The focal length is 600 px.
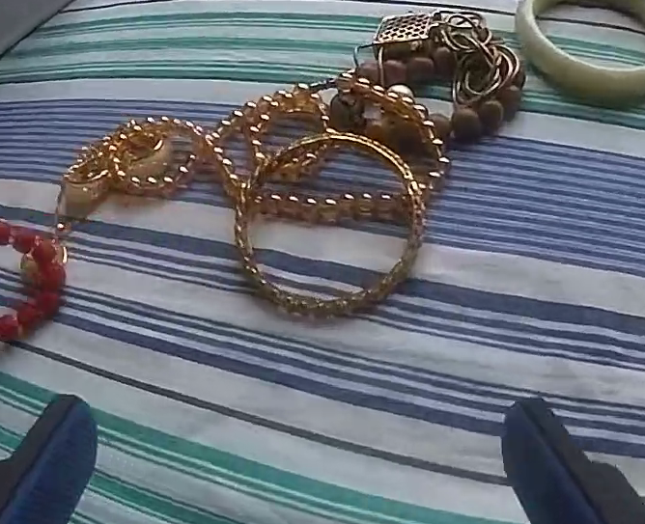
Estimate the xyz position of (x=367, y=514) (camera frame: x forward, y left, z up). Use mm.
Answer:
(164, -14, -75)

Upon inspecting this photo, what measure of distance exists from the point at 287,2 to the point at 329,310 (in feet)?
0.57

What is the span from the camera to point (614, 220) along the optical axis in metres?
0.19

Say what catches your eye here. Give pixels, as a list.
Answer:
- gold chains [307,186]

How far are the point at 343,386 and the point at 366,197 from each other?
2.68 inches

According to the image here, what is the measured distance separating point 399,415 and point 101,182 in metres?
0.15

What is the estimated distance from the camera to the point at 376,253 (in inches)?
8.08

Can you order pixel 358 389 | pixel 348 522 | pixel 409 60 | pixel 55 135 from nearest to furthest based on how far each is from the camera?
pixel 348 522
pixel 358 389
pixel 409 60
pixel 55 135

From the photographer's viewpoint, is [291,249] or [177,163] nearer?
[291,249]

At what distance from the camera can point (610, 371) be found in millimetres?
169

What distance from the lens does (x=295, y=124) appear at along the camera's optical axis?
240 millimetres

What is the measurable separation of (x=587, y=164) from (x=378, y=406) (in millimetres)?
119

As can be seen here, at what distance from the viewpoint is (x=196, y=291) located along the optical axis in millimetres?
210

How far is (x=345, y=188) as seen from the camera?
8.70 inches

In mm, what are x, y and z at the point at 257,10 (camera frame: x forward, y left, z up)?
(283, 33, 128)

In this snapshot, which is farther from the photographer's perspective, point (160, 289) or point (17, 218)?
point (17, 218)

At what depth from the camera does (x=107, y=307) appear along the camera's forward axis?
0.21 m

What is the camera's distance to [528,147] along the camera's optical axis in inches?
8.47
